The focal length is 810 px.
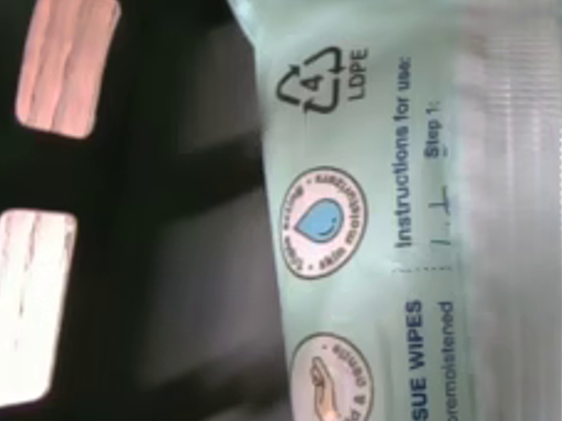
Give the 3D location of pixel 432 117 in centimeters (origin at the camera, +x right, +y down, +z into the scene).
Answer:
(1.8, -1.1, 9.3)

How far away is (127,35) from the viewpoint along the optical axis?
0.123 m

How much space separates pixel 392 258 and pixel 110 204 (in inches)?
1.98

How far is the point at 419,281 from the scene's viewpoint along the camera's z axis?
89mm

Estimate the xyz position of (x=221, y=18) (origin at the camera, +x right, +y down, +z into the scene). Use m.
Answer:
(-0.008, -0.027, 0.123)

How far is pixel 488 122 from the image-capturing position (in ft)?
0.296

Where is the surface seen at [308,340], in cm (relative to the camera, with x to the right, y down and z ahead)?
(0.3, 1.5, 9.3)

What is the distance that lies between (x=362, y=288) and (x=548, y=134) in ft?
0.089

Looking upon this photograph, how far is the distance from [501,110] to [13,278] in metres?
0.068

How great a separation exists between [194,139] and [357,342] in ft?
0.159

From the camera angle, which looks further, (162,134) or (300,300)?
(162,134)

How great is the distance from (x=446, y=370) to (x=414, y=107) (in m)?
0.031

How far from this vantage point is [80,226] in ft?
0.403

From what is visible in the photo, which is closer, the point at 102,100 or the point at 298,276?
the point at 298,276

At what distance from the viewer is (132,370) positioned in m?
0.129

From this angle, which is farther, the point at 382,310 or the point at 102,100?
the point at 102,100

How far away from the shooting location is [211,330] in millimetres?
127

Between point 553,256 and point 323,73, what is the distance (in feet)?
0.123

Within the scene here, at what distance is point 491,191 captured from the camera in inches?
3.47

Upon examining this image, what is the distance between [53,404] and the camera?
0.124 m

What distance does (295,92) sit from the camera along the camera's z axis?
0.104 meters
